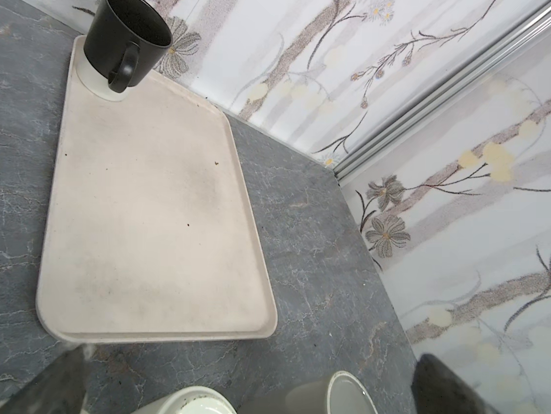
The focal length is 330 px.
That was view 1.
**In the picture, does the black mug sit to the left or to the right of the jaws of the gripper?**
left

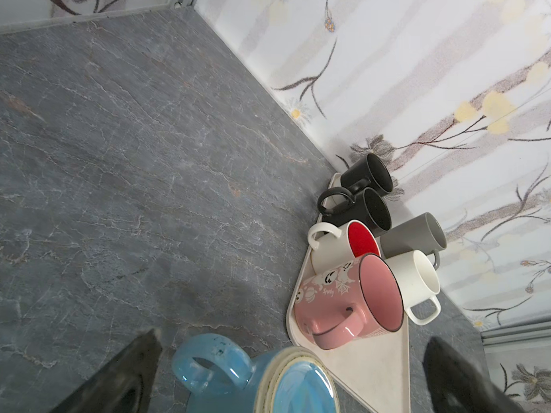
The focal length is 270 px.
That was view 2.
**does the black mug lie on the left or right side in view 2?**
right

